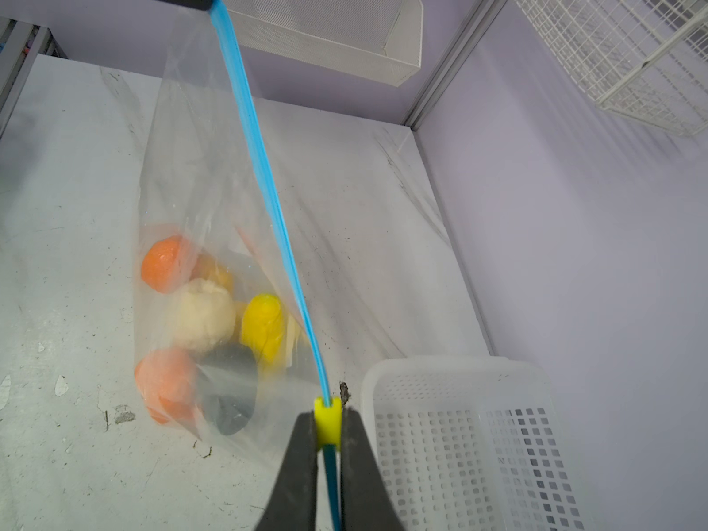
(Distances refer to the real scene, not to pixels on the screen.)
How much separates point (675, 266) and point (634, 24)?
0.268 metres

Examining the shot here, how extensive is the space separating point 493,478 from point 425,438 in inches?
4.22

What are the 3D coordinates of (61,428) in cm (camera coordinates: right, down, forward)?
(-28.7, 15.0, 26.8)

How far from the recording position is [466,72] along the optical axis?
62.3 centimetres

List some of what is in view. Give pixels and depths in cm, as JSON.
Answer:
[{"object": "white perforated basket", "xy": [480, 436], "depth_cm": 44.8}]

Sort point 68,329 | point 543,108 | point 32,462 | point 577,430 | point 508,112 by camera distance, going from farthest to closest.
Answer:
1. point 508,112
2. point 543,108
3. point 577,430
4. point 68,329
5. point 32,462

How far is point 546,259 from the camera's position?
0.479m

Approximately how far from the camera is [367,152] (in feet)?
2.040

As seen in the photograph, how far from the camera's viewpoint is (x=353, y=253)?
1.642 ft

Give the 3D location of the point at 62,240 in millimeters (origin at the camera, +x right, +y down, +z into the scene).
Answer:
(-358, -29, 330)

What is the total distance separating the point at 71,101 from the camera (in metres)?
0.405

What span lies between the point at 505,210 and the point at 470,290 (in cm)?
14.8

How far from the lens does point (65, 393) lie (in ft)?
0.916

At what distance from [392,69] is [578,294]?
0.405 metres

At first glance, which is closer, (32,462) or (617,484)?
(32,462)

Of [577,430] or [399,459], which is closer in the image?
[399,459]

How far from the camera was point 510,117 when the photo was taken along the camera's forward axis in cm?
53.5

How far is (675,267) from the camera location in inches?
14.09
